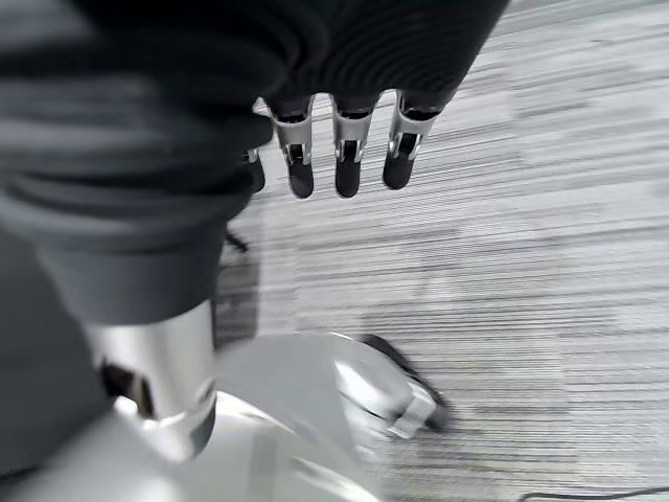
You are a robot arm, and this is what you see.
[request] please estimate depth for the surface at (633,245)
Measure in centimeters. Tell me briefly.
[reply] Depth: 53.9 cm.
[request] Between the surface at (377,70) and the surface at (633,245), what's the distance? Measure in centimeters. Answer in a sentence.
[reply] That's roughly 68.4 cm.
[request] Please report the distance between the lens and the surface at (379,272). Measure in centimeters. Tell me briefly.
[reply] Close to 66.8 cm.
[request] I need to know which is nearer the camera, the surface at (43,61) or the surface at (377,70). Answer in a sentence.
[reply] The surface at (43,61) is closer to the camera.
